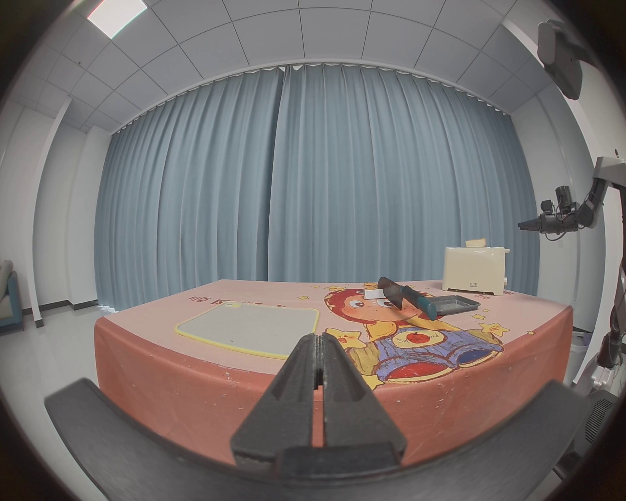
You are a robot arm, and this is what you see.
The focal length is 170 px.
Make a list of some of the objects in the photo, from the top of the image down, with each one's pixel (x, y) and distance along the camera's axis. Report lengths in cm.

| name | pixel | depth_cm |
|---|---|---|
| gray rectangular tray | [449, 304] | 34.8 |
| white cutting board | [272, 331] | 27.8 |

